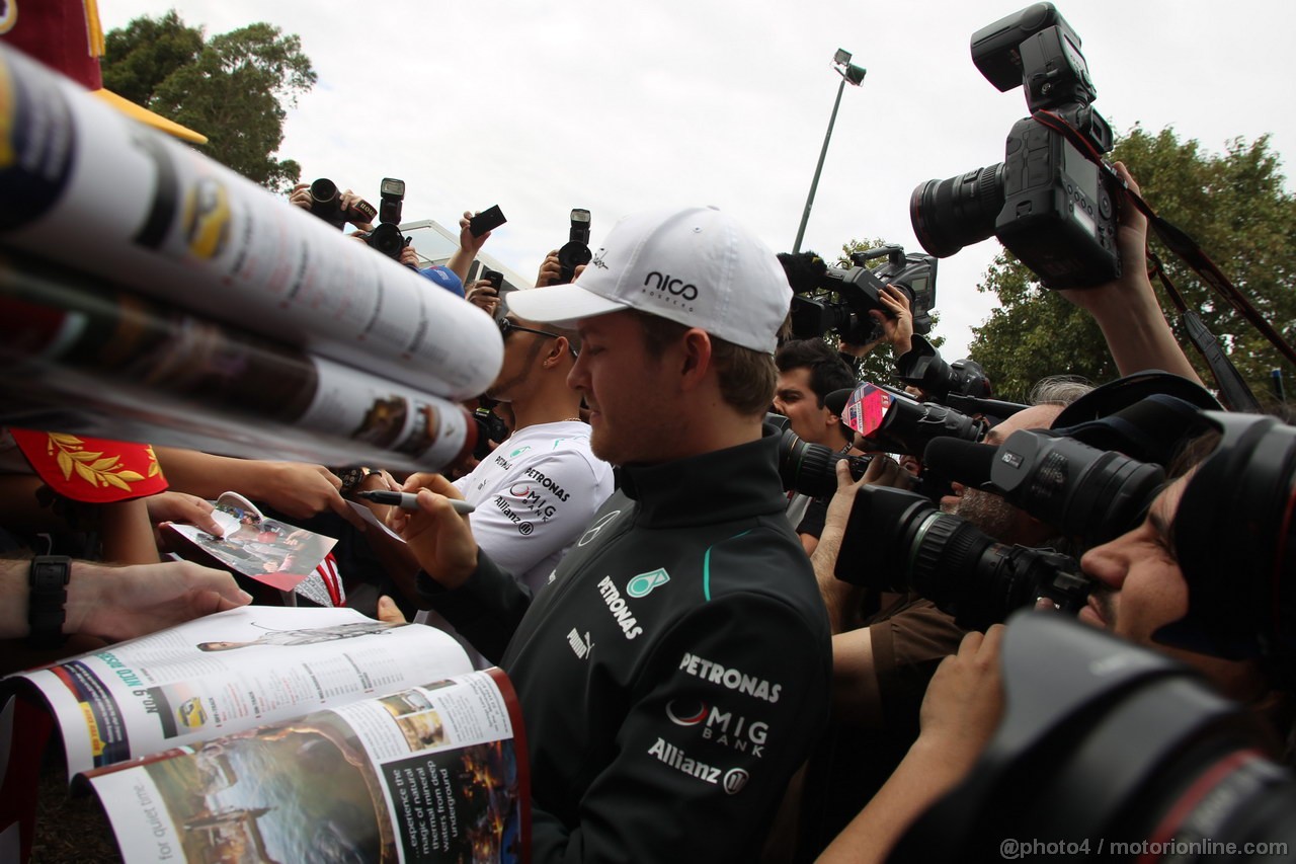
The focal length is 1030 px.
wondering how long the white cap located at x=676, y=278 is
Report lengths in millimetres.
260 millimetres
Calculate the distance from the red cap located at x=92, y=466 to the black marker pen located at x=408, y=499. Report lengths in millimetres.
284 millimetres
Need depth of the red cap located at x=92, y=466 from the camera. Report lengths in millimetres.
939 millimetres
